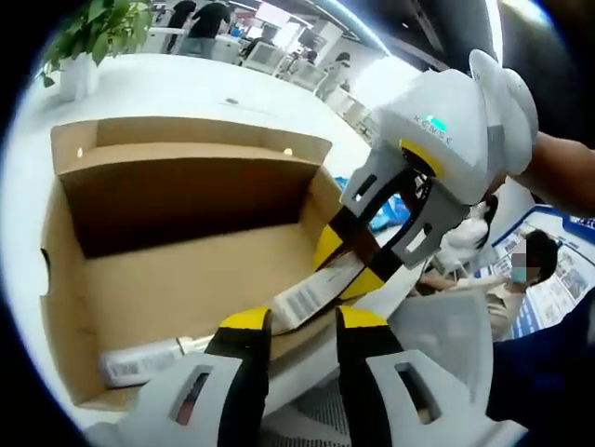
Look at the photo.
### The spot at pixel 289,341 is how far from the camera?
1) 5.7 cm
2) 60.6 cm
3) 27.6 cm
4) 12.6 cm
4

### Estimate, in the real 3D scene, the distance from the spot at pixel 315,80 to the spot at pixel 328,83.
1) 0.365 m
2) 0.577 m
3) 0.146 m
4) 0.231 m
2

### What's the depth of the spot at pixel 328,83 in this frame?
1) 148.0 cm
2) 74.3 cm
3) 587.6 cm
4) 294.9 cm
4

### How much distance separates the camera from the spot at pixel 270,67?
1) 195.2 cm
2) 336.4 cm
1

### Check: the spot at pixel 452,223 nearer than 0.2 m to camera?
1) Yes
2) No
1

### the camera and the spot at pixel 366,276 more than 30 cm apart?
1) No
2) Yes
1

